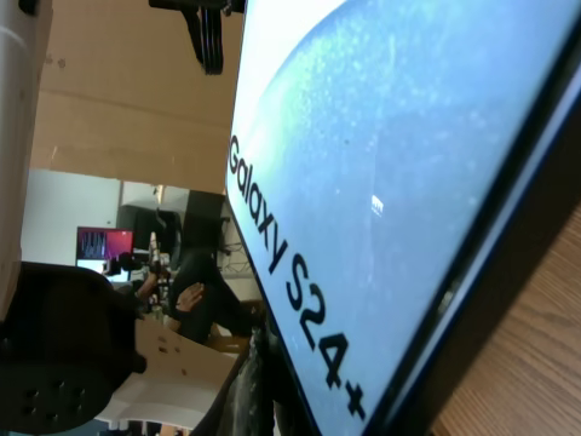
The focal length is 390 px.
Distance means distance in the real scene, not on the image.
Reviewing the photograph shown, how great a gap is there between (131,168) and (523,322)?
2.292 ft

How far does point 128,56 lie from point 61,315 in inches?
22.23

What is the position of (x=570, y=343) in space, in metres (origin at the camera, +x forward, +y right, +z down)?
(0.312, 0.226, 0.101)

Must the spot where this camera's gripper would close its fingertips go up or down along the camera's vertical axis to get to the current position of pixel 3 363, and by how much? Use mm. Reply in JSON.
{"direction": "down", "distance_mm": 45}

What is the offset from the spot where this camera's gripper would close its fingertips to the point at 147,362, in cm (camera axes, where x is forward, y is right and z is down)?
(19.0, -10.4, 7.0)

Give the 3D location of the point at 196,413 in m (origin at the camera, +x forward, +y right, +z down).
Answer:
(0.317, -0.076, 0.158)

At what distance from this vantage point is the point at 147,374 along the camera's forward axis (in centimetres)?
28.1

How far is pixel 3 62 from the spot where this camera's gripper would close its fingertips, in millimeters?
169

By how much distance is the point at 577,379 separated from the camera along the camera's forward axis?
0.304 m

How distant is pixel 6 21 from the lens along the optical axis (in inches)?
6.16

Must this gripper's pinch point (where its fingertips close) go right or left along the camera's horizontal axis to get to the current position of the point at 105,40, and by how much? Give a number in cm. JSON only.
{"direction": "left", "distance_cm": 30.9}

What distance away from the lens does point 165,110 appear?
2.434ft

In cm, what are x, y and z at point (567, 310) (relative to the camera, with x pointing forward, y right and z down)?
(31.6, 22.6, 7.6)

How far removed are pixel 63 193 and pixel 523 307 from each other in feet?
12.066

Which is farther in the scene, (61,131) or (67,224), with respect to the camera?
(67,224)

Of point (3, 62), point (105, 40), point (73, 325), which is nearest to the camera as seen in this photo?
point (3, 62)

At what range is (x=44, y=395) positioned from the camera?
23.1cm

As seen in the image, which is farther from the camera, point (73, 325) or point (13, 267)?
point (73, 325)

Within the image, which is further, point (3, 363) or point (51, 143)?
point (51, 143)

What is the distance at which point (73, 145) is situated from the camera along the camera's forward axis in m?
0.714

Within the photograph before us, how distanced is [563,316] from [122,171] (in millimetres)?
734

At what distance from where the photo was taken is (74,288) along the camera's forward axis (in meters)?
0.268

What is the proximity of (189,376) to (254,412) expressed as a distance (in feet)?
0.907

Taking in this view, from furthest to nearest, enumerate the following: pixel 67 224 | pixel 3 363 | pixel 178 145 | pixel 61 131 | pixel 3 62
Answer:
1. pixel 67 224
2. pixel 178 145
3. pixel 61 131
4. pixel 3 363
5. pixel 3 62

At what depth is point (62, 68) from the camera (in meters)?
0.651

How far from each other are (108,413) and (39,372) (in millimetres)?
66

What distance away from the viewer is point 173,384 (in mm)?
296
